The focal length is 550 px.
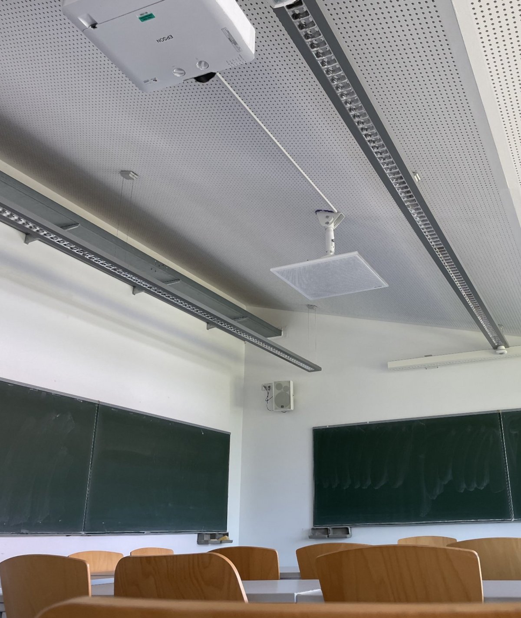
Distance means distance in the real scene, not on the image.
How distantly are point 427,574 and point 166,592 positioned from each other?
63 centimetres

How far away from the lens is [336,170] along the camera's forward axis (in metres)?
3.61

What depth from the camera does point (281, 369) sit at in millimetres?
7102

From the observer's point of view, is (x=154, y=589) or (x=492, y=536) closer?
(x=154, y=589)

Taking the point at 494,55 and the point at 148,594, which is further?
the point at 494,55

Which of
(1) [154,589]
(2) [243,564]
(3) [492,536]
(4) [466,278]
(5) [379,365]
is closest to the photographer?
(1) [154,589]

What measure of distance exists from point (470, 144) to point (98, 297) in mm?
3565

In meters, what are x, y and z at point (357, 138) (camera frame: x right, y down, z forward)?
(0.50, -0.87, 2.83)

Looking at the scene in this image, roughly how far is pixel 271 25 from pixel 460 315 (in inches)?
156

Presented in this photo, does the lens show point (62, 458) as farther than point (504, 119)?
Yes

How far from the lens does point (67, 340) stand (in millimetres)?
4820

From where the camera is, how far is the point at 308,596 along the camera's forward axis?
5.92 feet

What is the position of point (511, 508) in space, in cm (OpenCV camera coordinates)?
(241, 191, 529)

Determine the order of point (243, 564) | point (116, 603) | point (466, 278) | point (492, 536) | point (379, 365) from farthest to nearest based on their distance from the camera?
point (379, 365) > point (492, 536) > point (466, 278) > point (243, 564) > point (116, 603)

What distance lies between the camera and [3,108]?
12.1ft

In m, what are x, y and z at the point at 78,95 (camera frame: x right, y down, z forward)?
(-1.12, -1.31, 3.39)

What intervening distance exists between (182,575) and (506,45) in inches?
90.3

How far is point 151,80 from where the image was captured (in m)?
2.08

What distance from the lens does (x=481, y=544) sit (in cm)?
318

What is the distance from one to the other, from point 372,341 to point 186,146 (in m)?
3.69

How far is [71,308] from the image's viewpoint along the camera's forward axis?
16.1ft

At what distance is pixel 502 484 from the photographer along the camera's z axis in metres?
5.39

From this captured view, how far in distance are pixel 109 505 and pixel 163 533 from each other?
0.86 meters
